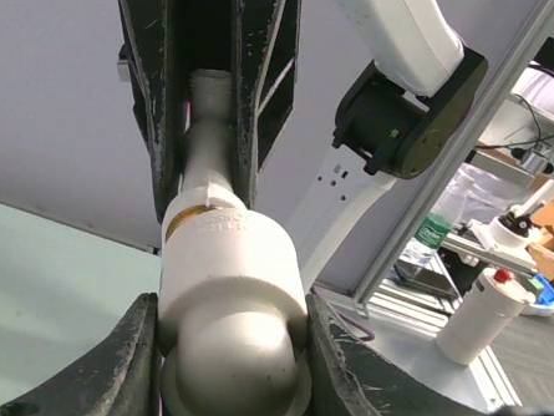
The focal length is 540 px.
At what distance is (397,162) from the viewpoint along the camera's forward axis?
499mm

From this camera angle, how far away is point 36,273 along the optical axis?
694 mm

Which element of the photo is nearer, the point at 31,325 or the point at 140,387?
the point at 140,387

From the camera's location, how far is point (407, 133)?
49.5 centimetres

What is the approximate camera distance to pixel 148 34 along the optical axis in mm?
181

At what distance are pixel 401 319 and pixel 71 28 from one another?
74.0 centimetres

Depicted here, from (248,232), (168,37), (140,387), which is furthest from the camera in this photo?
(168,37)

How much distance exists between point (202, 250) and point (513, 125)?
969 millimetres

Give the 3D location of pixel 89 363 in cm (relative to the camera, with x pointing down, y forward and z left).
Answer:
(2.7, 9.1, 3.3)

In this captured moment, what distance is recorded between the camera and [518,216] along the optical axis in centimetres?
145.7

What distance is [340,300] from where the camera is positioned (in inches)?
37.82

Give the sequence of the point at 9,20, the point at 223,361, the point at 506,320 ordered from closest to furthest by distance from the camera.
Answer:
the point at 223,361 < the point at 9,20 < the point at 506,320

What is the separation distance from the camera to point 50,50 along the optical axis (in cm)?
76.5

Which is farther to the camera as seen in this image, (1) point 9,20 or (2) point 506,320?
(2) point 506,320

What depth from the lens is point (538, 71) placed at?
957mm

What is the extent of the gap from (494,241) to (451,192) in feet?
1.221

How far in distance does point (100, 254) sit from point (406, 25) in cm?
56.1

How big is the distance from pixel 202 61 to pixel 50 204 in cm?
74.7

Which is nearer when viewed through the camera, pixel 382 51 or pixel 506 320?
pixel 382 51

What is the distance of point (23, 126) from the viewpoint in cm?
81.3

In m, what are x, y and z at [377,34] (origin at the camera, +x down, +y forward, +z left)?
(-0.127, 0.404, -0.073)

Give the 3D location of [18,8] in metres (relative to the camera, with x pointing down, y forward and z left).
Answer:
(-0.276, 0.736, 0.360)

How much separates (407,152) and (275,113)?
0.286m
